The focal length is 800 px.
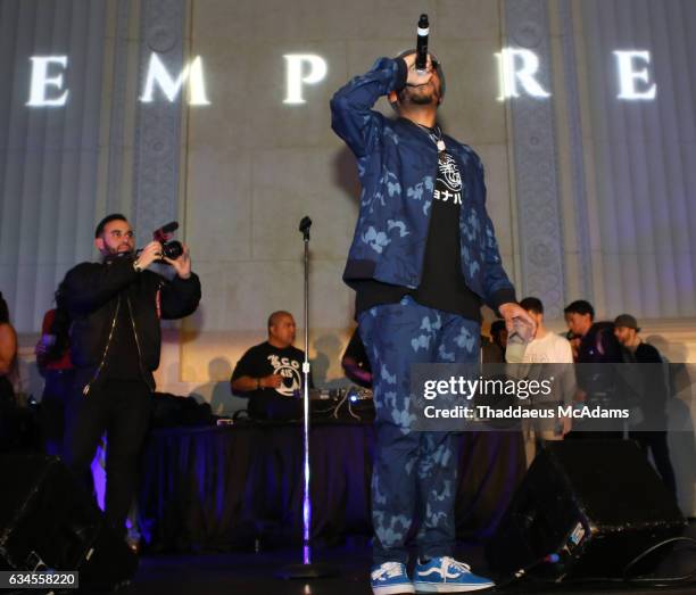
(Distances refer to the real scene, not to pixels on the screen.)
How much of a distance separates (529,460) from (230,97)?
3.73m

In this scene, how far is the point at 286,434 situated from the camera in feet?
15.0

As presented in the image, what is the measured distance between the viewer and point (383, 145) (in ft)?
8.98

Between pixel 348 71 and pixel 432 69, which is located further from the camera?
pixel 348 71

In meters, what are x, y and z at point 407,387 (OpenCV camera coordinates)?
(0.19, 0.28, 2.53)

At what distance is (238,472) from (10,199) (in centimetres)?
330

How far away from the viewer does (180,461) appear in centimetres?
457

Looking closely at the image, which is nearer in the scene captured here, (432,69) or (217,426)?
(432,69)

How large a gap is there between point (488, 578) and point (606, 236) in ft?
14.2

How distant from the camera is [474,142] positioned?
256 inches

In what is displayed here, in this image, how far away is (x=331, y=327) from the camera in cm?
625

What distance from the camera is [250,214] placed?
21.1 ft

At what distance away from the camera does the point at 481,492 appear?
4703 millimetres

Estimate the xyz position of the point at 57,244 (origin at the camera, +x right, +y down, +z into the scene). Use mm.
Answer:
(-2289, -421, 6316)

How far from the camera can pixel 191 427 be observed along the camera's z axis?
4.77m

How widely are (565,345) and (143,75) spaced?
157 inches

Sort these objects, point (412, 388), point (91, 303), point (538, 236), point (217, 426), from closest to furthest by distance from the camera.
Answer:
point (412, 388) → point (91, 303) → point (217, 426) → point (538, 236)

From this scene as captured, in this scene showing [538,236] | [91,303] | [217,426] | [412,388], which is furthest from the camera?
[538,236]

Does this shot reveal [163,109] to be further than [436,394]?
Yes

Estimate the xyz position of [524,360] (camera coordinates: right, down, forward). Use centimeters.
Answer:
(117, 41, 531)

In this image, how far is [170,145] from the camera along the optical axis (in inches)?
255

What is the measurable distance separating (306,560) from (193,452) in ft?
4.57

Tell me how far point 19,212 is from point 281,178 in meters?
2.10
